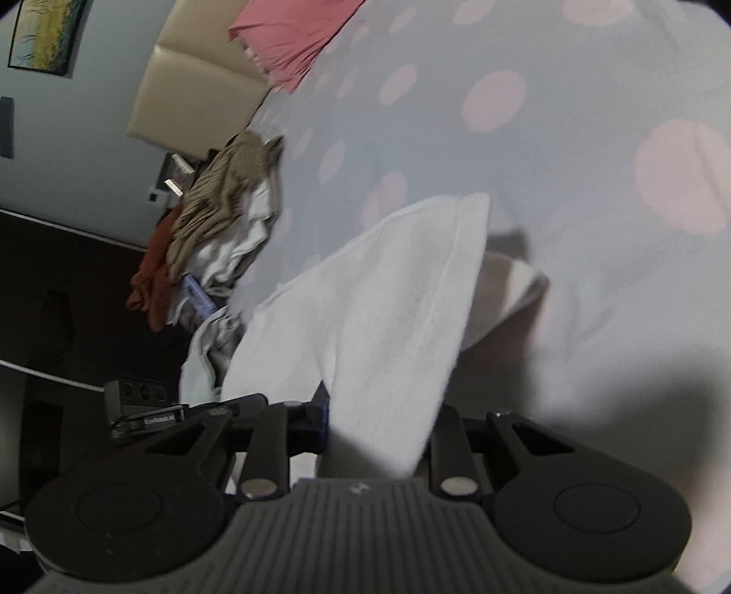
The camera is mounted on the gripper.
**Compare the spot at (636, 274) with the sheet at (594, 136): which one is closer to the camera?**
Pretty sure it's the spot at (636, 274).

**If I'm looking through this camera, how far away is the pink cloth at (291, 41) (centimeters)?**
That's 75.5 centimetres.

**Depth estimate for the spot at (557, 383), please. In centimeters, please.**
The camera is 15.7 centimetres from the spot at (557, 383).

**Along the viewing direction, how far away is the headboard at (193, 92) (centimeters)?**
The depth is 107.1 centimetres.

